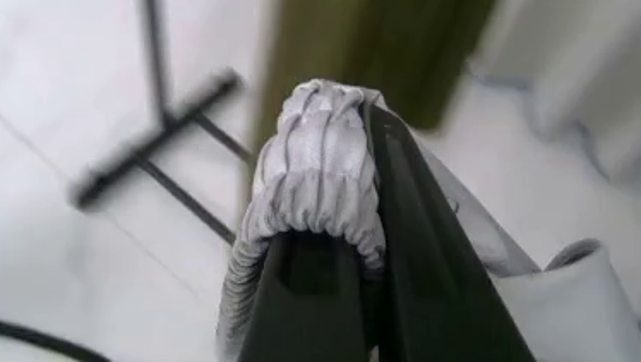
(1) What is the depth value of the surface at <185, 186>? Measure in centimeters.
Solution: 102.6 centimeters
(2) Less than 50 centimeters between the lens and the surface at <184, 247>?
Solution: nope
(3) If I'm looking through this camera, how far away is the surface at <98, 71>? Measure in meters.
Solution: 1.121 meters
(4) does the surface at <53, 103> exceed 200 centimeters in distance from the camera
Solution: nope
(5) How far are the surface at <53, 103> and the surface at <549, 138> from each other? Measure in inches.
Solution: 40.2 inches
